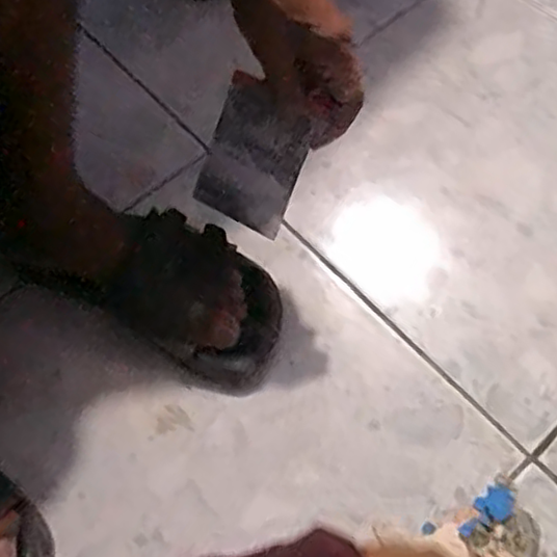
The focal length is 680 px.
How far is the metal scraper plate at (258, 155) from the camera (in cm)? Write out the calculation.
Opposite edges: (264, 82), (216, 210)
True size ≈ 9.9 cm
Size in pixels = √((264 - 216)² + (210 - 82)²) = 137 px
Depth = focal length × true size / size in pixels = 680 × 9.9 / 137 = 49.1 cm
